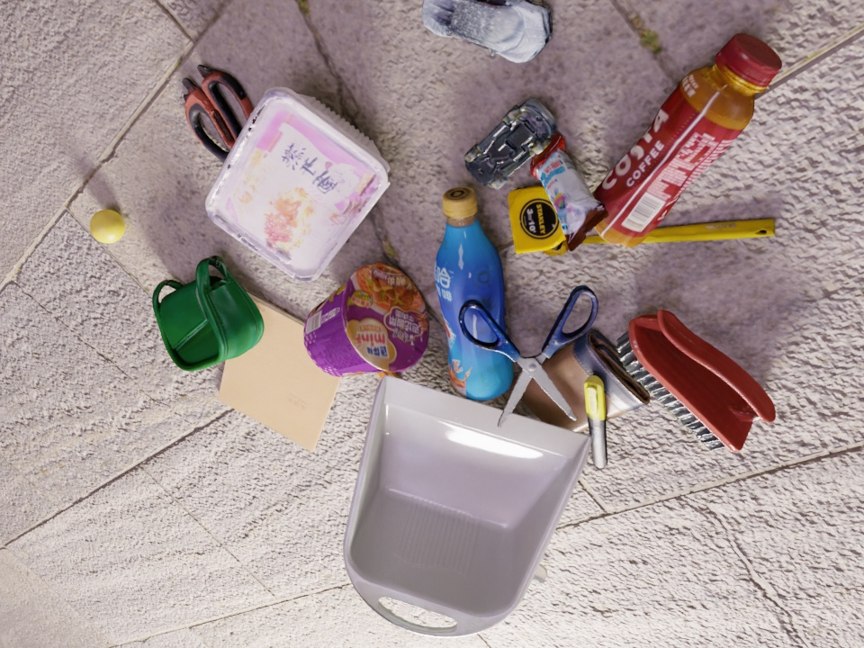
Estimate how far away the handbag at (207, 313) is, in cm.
97.1
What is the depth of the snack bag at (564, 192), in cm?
67.7
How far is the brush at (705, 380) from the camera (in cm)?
73.6
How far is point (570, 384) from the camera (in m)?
0.806
